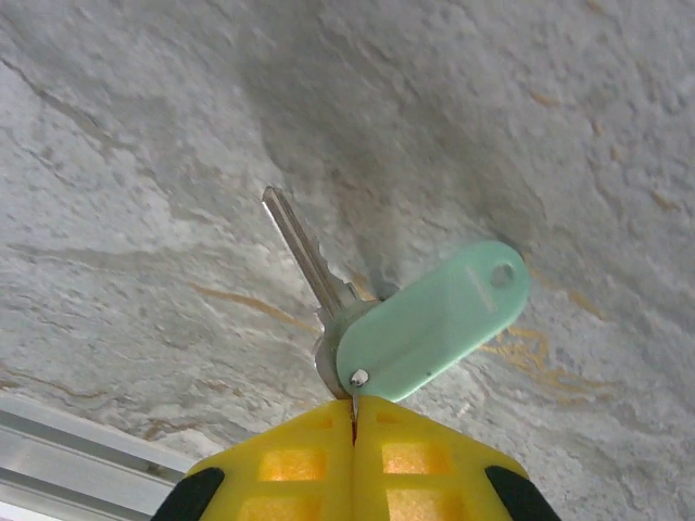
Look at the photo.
Question: Depth to the keys at pixel (434, 326), please.
(A) 9.9 cm (B) 5.4 cm (C) 3.0 cm (D) 1.6 cm
Answer: A

Question: Depth to the surface at (517, 76), please.
(A) 2.9 cm (B) 1.7 cm (C) 8.0 cm (D) 4.8 cm
Answer: C

Question: Depth to the surface at (133, 409), please.
(A) 12.8 cm (B) 7.6 cm
Answer: A

Question: Depth to the surface at (489, 347), please.
(A) 5.0 cm (B) 23.5 cm (C) 10.9 cm
Answer: C

Question: Depth to the surface at (171, 157), please.
(A) 9.2 cm (B) 5.5 cm
Answer: A

Question: Depth to the surface at (487, 181), please.
(A) 9.0 cm (B) 5.6 cm
Answer: A

Question: How far is the surface at (232, 410) from me, looking through this camera?
(A) 18.2 cm (B) 12.5 cm
Answer: B

Question: The surface at (504, 408) is how far from the camera?
(A) 22.6 cm (B) 11.8 cm (C) 6.1 cm
Answer: B

